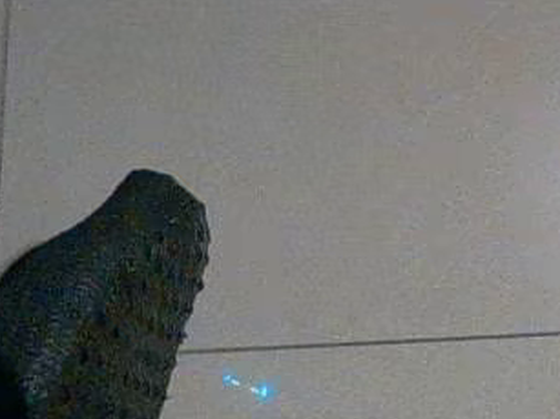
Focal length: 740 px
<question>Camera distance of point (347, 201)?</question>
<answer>The camera is 66.8 centimeters from point (347, 201).</answer>
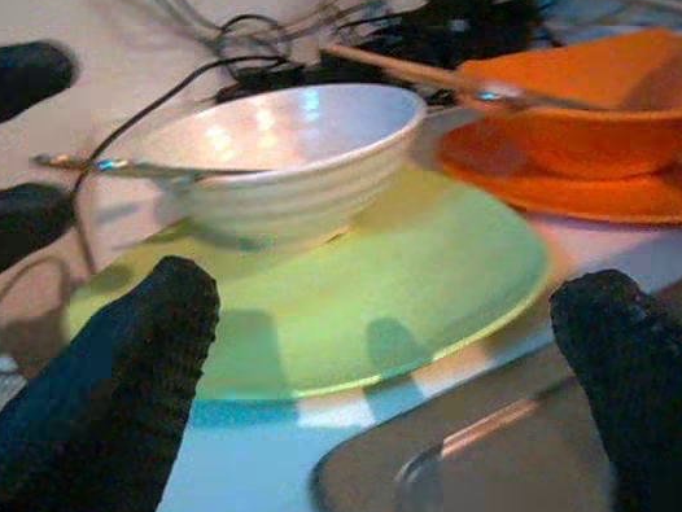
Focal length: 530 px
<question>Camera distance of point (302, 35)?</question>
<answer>The camera is 69.6 centimeters from point (302, 35).</answer>
